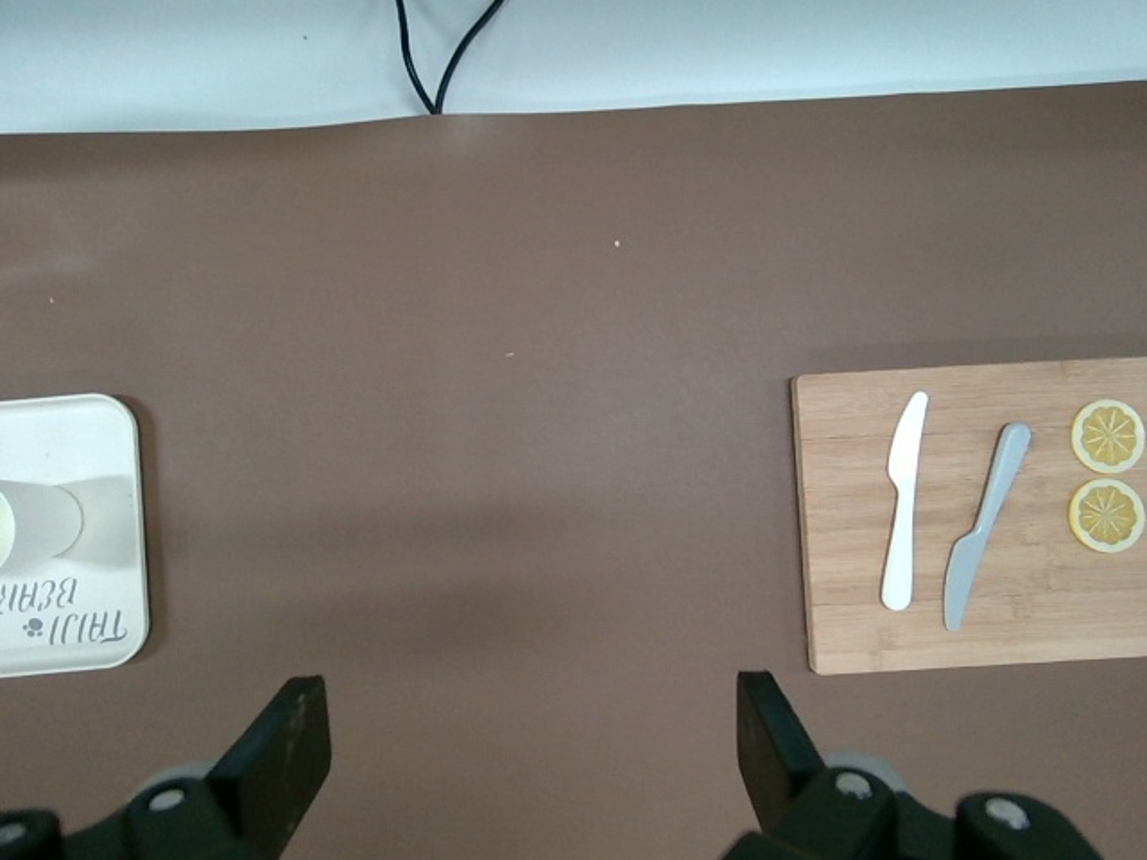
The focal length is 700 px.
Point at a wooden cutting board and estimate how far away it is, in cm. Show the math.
Pixel: (1052, 599)
Edge pixels: (968, 366), (985, 663)
Apparent span = sqrt((985 - 968)**2 + (663 - 366)**2) = 297 px
Physical span ~ 23.7 cm
Depth = focal length * physical span / apparent span = 700 * 23.7 / 297 = 55.9 cm
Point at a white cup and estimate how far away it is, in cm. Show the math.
Pixel: (42, 518)
Edge pixels: (41, 484), (41, 561)
Apparent span = 561 - 484 = 77 px
Physical span ~ 6.3 cm
Depth = focal length * physical span / apparent span = 700 * 6.3 / 77 = 57.3 cm
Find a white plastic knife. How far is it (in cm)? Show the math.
Pixel: (905, 439)
Edge pixels: (892, 610), (910, 399)
Apparent span = sqrt((910 - 892)**2 + (610 - 399)**2) = 212 px
Physical span ~ 16.8 cm
Depth = focal length * physical span / apparent span = 700 * 16.8 / 212 = 55.5 cm
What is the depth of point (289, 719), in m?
0.13
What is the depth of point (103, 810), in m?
0.55
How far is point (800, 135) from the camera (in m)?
0.58
